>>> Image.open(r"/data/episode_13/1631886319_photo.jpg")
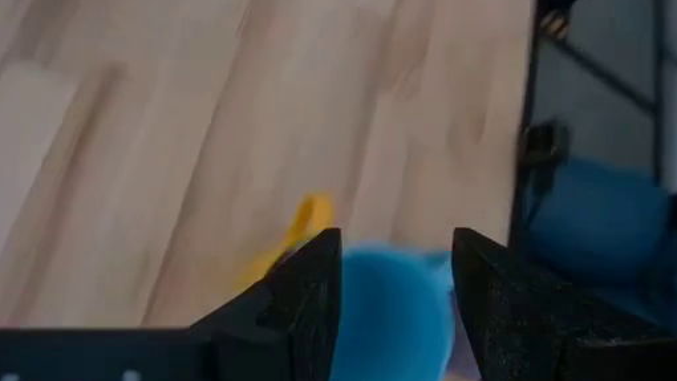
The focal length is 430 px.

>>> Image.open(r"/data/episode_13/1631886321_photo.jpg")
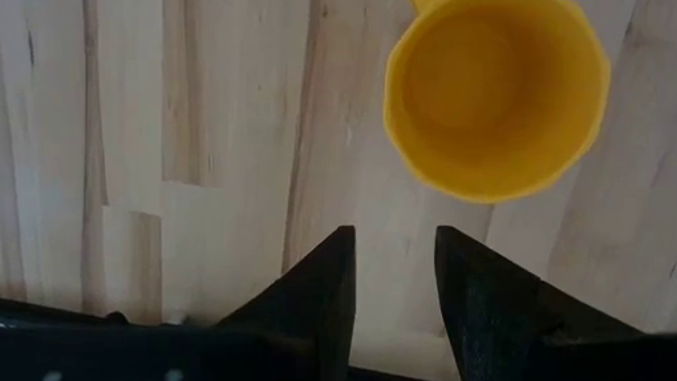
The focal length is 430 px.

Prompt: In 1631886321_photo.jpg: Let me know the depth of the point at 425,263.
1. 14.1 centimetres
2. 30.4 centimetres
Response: 2. 30.4 centimetres

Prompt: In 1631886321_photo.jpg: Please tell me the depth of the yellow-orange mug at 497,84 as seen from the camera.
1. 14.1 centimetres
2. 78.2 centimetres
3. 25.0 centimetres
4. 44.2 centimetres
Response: 3. 25.0 centimetres

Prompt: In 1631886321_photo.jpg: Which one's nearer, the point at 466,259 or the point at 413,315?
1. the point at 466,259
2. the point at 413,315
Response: 1. the point at 466,259

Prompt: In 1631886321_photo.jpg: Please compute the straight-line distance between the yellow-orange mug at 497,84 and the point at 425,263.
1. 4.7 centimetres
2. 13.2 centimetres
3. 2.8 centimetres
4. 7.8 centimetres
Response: 2. 13.2 centimetres

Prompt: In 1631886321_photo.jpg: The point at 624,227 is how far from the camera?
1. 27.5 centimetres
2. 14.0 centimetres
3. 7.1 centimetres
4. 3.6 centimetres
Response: 1. 27.5 centimetres

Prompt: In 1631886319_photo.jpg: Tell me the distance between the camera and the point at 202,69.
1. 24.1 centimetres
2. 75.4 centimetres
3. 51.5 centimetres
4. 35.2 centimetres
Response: 4. 35.2 centimetres

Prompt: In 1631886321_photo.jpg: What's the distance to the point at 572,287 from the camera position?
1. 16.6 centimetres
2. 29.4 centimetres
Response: 2. 29.4 centimetres

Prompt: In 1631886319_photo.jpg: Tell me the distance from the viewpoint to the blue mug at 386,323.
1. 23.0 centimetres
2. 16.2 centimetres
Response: 1. 23.0 centimetres

